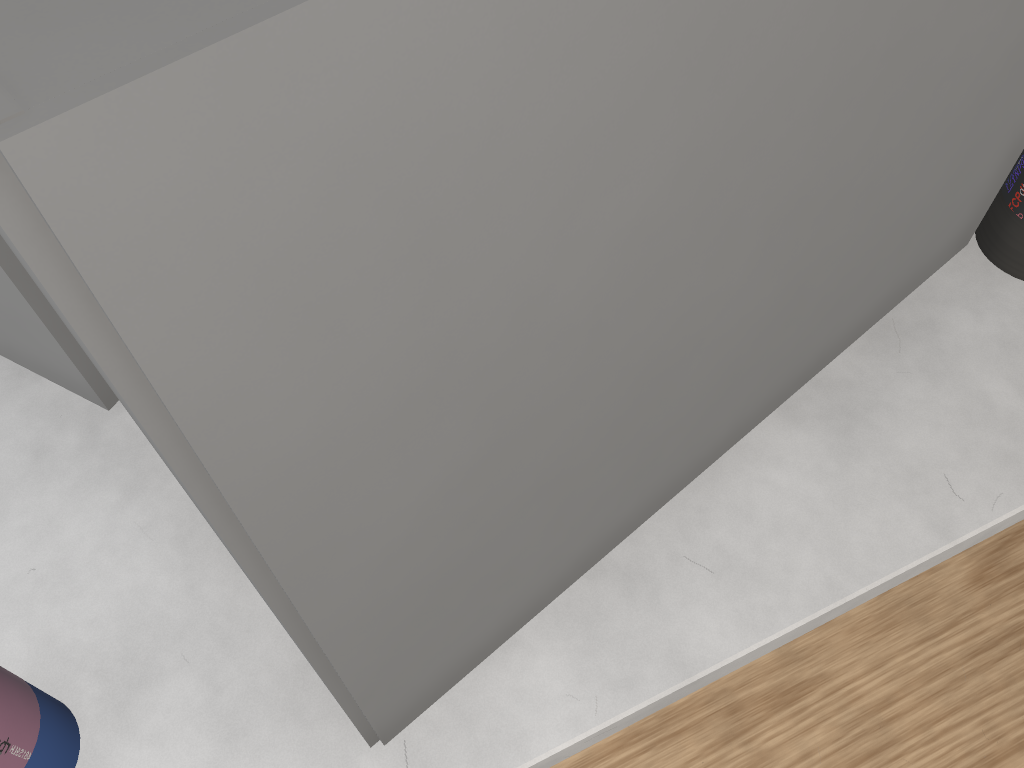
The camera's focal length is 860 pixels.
Need to know the nearer one: the spot at <813, 371> or the spot at <322, 655>. Tell me briefly.
=> the spot at <322, 655>
Compute the norm of the vector from the spot at <28, 377> to the spot at <367, 625>. Tell me briefly.
=> About 34.8 centimeters, straight-line.
From the camera, how far is the spot at <793, 730>? Tell me briefly.
=> I'd estimate 105.5 centimeters.
How far from the spot at <793, 730> is the spot at <243, 533>? Tell me briefly.
=> Straight line: 101.2 centimeters.
Depth estimate for the spot at <367, 625>, please. Tell me briefly.
=> It's 29.7 centimeters away.
camera to the spot at <243, 533> distance pls
Tell me briefly.
=> Roughly 21.6 centimeters from the viewpoint.
How far away from the viewer does the spot at <28, 377> sit? Tell me briefly.
=> Roughly 52.7 centimeters from the viewpoint.
